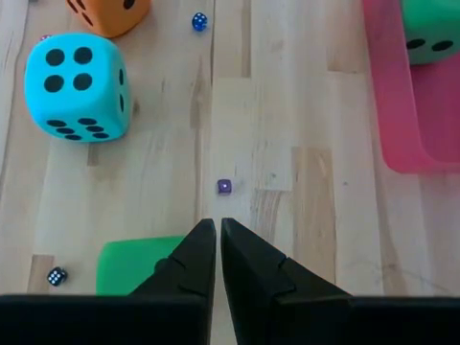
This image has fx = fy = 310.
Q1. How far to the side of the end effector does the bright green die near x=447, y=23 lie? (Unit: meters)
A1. Right by 0.225 m

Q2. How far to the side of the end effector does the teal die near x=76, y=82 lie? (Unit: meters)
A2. Left by 0.110 m

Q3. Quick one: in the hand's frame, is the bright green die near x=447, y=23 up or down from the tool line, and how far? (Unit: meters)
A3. Up by 0.090 m

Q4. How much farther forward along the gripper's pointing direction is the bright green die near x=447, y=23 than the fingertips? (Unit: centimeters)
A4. 21.8 cm

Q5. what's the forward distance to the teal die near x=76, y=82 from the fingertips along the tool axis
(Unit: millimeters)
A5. 182 mm

